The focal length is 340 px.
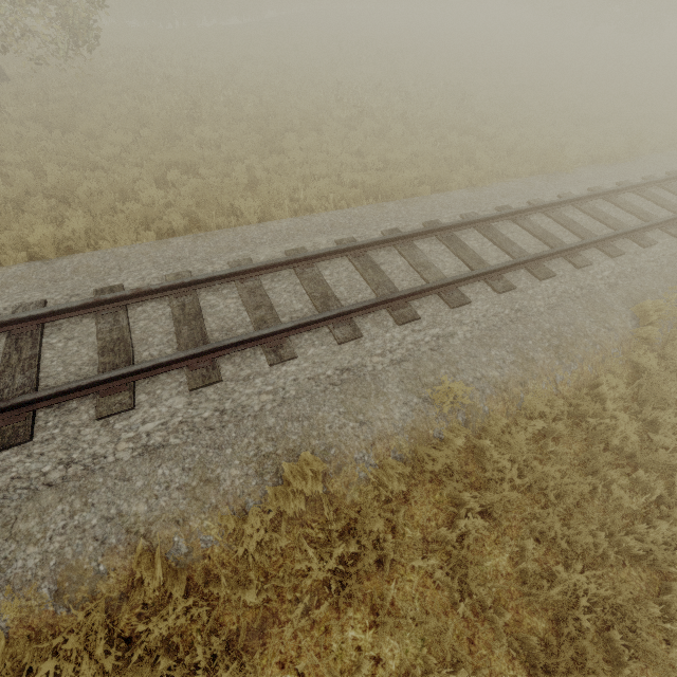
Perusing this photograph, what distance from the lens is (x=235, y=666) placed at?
321cm

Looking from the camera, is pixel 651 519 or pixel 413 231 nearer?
pixel 651 519

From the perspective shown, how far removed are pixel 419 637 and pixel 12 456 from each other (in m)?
4.86

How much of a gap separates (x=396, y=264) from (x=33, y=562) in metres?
6.37

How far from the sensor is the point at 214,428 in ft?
14.1

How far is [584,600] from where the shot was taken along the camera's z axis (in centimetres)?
342

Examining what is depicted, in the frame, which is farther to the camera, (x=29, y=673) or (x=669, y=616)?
(x=669, y=616)

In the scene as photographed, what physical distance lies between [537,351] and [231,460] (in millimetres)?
4996

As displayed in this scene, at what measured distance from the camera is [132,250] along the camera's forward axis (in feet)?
21.6

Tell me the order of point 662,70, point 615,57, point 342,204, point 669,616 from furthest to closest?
point 615,57, point 662,70, point 342,204, point 669,616

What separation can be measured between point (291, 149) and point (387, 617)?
11448 millimetres

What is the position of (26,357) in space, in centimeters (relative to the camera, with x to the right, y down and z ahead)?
(-421, 25, 457)

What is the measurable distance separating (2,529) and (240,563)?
7.99 ft

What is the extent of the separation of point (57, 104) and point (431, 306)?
45.5ft

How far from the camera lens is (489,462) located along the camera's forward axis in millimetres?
4617

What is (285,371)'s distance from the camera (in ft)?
15.7

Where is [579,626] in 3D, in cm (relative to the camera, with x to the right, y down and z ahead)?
(248, 297, 349)

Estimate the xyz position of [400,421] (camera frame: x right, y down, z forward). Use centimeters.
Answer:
(84, 113, 461)

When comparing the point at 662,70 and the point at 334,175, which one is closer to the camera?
the point at 334,175

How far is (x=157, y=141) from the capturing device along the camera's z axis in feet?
32.6

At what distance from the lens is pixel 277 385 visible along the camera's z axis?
4.67 meters

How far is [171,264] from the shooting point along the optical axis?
245 inches

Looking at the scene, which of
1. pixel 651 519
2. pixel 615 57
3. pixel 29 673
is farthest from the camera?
pixel 615 57
